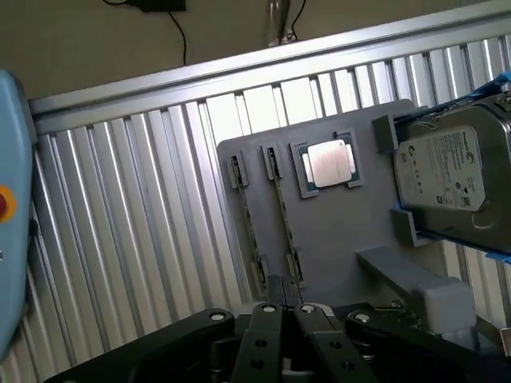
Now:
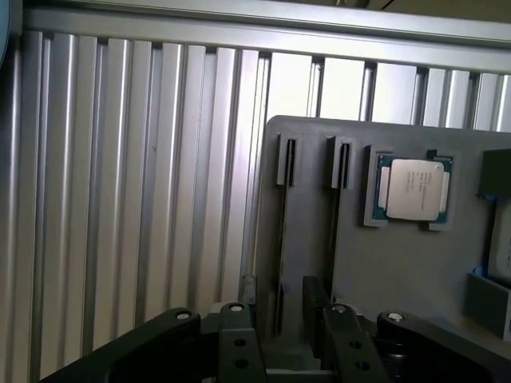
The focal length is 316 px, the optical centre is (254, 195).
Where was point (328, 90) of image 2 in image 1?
[252, 113]
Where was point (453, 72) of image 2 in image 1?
[335, 72]
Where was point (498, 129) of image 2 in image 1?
[380, 102]
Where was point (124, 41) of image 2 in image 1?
[104, 122]
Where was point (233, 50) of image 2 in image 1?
[179, 106]
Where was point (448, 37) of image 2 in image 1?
[323, 50]
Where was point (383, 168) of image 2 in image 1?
[303, 155]
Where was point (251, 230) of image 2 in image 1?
[229, 225]
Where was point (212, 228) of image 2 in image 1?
[203, 232]
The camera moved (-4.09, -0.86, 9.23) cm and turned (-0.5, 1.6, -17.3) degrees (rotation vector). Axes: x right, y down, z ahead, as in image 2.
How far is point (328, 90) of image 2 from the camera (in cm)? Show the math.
Same point in image 1: (252, 113)
Lens distortion: small
With the camera's turn undone = (252, 113) rotated by (0.5, -1.6, 17.3) degrees = (268, 112)
Parallax in x = 268 - 328 = -60 px
Pixels from centre = 268 - 254 = 14 px
Depth = (focal length * move right - pixels from centre * move ahead) / parallax = (316 * (-4.09) - 14 * 9.23) / (-60) = (-1292.44 - 129.22) / (-60) = -1421.66 / (-60) = 23.7 cm
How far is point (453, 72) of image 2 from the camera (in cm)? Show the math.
Same point in image 1: (335, 72)
Lens distortion: small
With the camera's turn undone = (335, 72) rotated by (0.5, -1.6, 17.3) degrees = (359, 98)
Parallax in x = 359 - 453 = -94 px
Pixels from centre = 359 - 254 = 105 px
Depth = (focal length * move right - pixels from centre * move ahead) / parallax = (316 * (-4.09) - 105 * 9.23) / (-94) = (-1292.44 - 969.15) / (-94) = -2261.59 / (-94) = 24.1 cm
